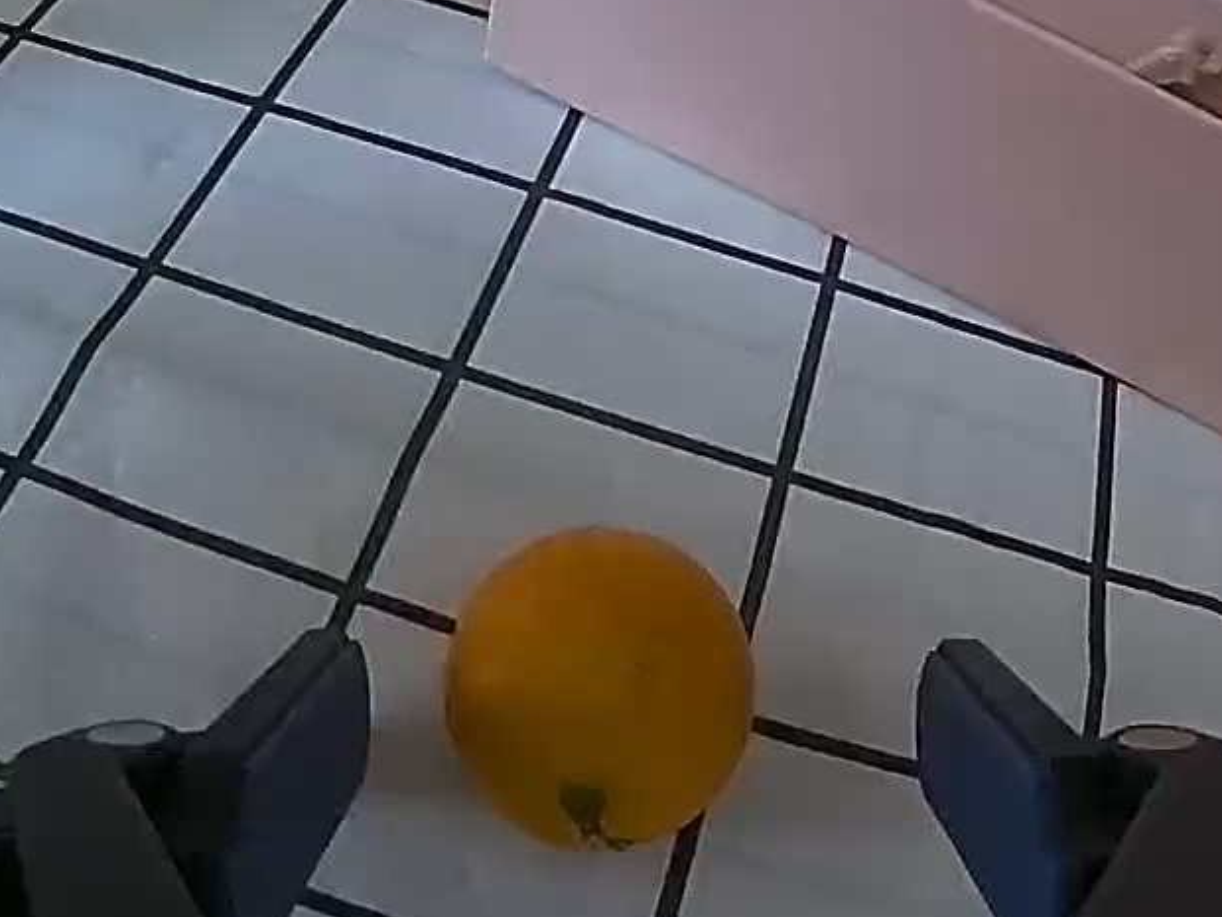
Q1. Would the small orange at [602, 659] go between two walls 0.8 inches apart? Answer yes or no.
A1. No

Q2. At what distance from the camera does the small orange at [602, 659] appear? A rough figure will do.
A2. Relative to the camera, the small orange at [602, 659] sits at a depth of 6 inches.

